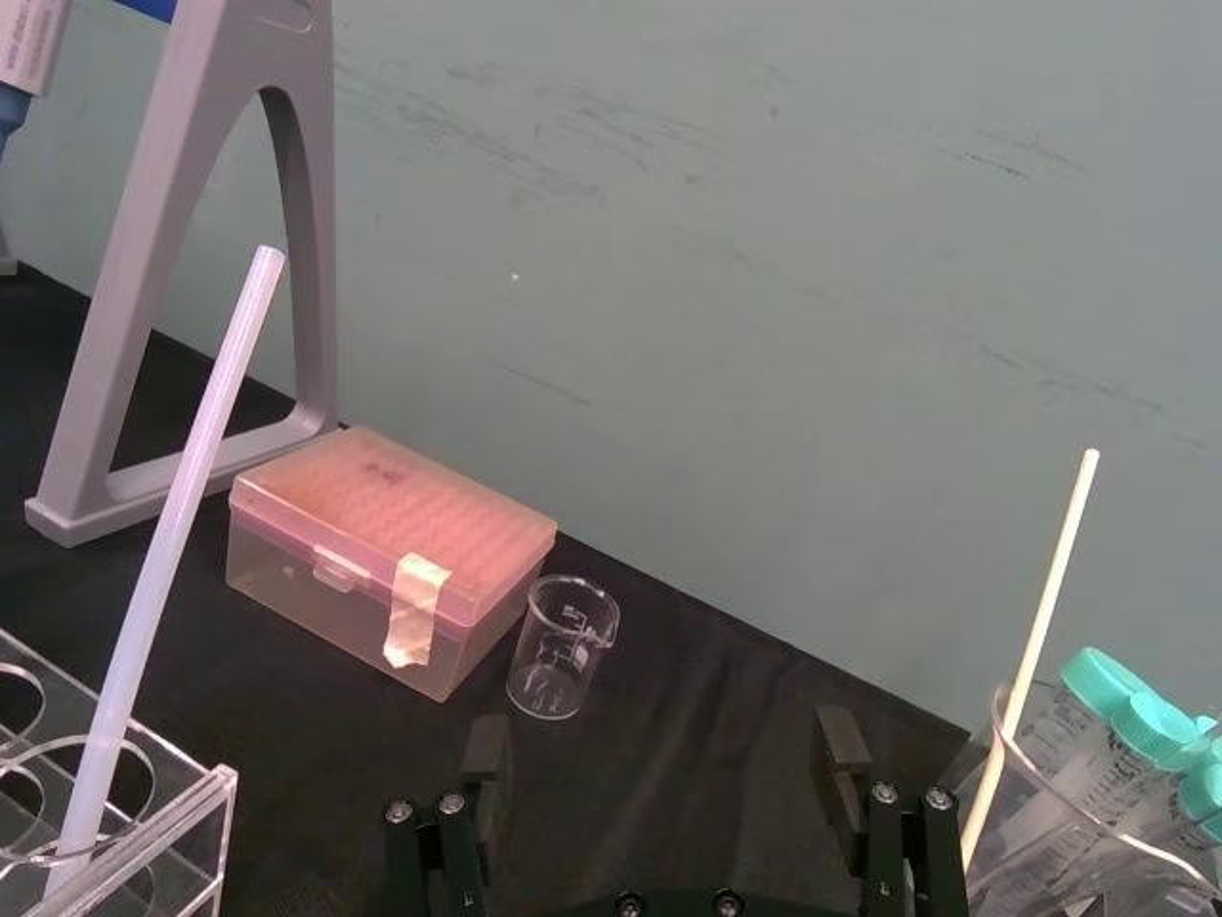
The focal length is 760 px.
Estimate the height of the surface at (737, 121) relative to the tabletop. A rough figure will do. 25 cm.
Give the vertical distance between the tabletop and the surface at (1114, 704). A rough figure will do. 11 cm.
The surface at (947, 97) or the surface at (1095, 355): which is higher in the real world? The surface at (947, 97).
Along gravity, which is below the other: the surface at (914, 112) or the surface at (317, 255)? The surface at (317, 255).
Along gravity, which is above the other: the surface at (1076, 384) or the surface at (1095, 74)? The surface at (1095, 74).
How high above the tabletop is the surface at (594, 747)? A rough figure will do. 0 cm.
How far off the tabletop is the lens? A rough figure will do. 23 cm.
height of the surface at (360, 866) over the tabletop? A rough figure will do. 0 cm.
